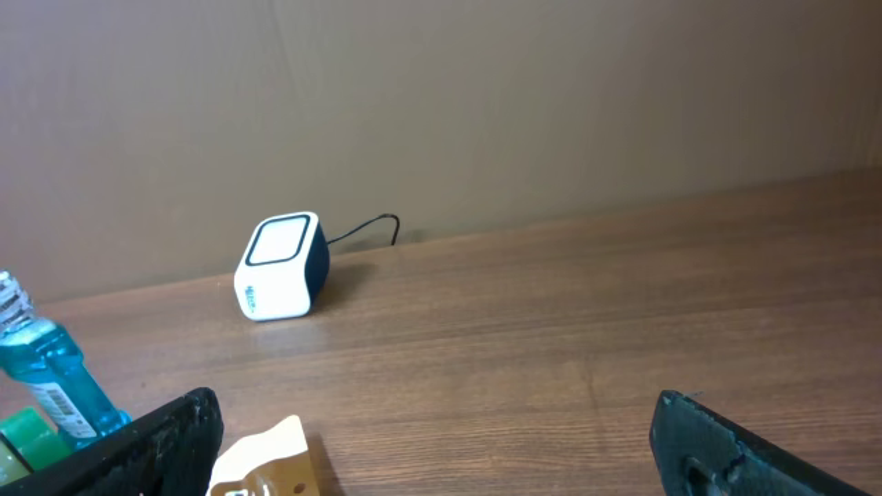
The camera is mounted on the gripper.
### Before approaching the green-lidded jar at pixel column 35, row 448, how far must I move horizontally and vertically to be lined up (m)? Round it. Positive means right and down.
(-0.30, 0.20)

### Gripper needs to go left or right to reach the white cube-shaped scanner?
left

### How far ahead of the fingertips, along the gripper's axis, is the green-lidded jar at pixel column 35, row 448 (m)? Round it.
0.16

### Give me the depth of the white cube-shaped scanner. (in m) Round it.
0.50

